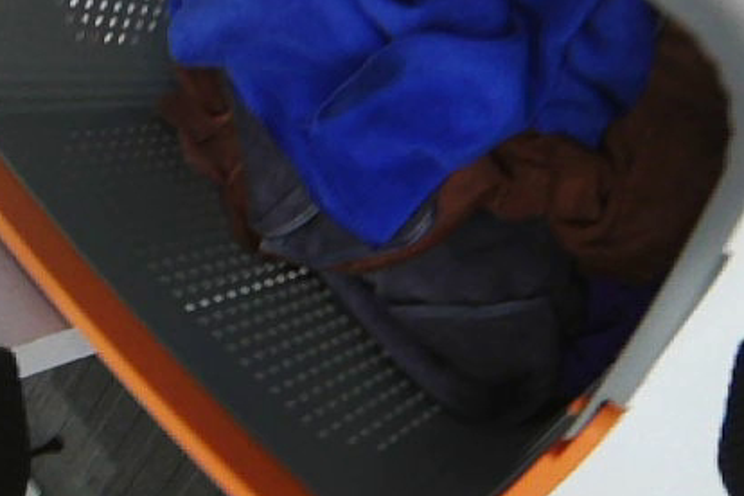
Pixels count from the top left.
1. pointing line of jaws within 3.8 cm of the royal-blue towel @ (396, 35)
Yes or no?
Yes.
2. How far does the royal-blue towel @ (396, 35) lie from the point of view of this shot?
The depth of the royal-blue towel @ (396, 35) is 40.4 cm.
